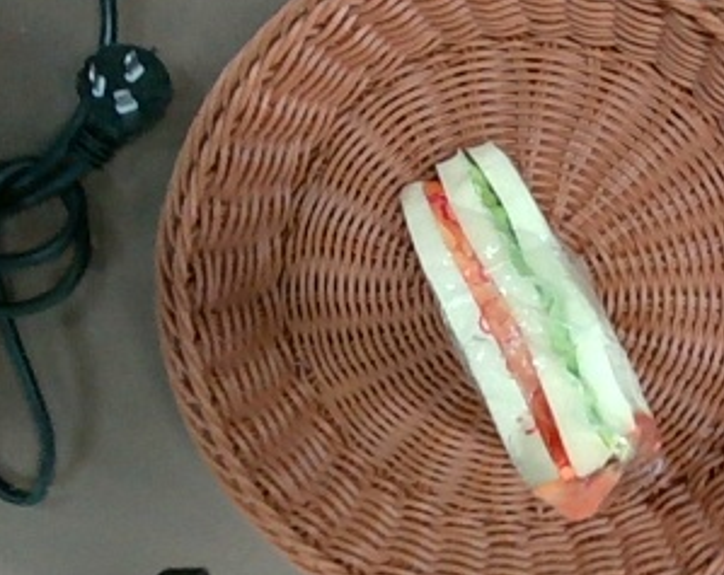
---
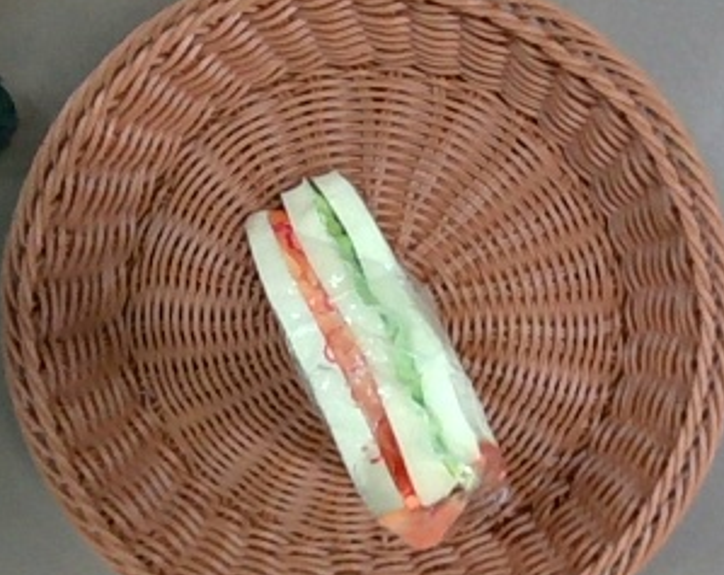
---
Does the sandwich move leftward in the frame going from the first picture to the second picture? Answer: yes
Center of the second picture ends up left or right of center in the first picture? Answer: right
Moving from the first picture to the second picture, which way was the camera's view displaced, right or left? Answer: right
